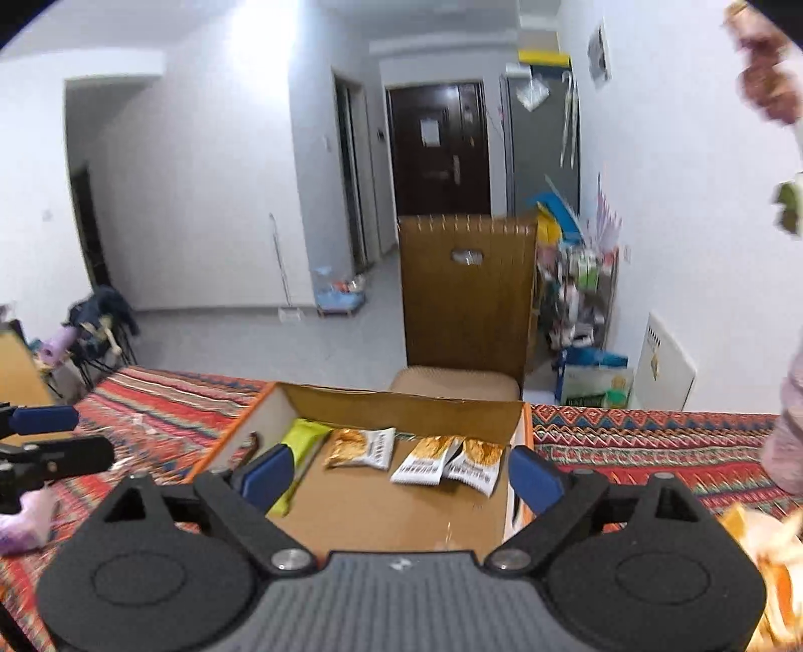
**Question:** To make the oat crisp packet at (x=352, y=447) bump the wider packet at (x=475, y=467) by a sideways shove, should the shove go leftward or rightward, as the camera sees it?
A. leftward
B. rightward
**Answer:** B.

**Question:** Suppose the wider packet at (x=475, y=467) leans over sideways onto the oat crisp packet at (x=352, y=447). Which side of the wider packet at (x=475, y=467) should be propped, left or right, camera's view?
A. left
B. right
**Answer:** A.

